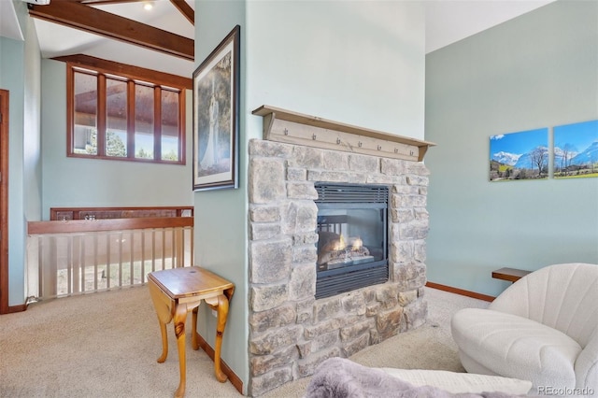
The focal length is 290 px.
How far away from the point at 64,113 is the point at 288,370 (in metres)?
5.25

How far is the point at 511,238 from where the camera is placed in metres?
3.34

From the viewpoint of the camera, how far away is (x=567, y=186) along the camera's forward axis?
2963mm

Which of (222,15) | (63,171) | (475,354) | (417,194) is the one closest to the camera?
(475,354)

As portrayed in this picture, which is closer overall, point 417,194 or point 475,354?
point 475,354

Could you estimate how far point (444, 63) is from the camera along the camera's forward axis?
12.9 ft

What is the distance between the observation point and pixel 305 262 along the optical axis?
6.49ft

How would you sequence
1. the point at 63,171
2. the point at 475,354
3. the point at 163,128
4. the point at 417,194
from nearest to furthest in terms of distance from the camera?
1. the point at 475,354
2. the point at 417,194
3. the point at 63,171
4. the point at 163,128

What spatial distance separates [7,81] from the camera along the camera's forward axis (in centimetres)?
306

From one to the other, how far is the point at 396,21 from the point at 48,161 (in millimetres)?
5275

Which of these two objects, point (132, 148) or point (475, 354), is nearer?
point (475, 354)

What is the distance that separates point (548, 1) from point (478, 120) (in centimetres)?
128

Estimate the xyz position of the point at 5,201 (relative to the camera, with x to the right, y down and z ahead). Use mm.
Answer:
(-3042, 24, 3035)

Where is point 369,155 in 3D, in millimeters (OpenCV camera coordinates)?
(577, -355, 2396)

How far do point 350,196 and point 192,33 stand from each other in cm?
372

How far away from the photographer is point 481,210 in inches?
141

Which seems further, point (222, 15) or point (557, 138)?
point (557, 138)

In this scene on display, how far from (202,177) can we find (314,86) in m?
1.10

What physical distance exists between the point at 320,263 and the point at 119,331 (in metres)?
1.96

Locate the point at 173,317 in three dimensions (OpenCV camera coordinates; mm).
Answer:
(-738, 695, 1723)

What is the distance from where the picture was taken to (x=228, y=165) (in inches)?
75.2

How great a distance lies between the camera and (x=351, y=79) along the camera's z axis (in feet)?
7.55

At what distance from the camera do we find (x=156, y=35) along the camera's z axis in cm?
388
